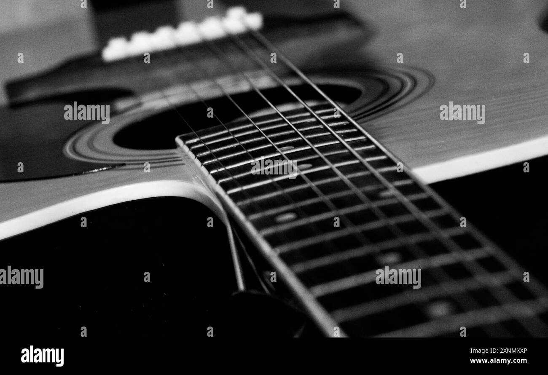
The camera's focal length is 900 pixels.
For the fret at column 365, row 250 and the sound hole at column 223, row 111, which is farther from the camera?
I'd go with the sound hole.
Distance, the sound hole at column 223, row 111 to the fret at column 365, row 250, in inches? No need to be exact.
Best guess: 6 in.
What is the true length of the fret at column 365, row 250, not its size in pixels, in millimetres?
Best guess, 53 mm.
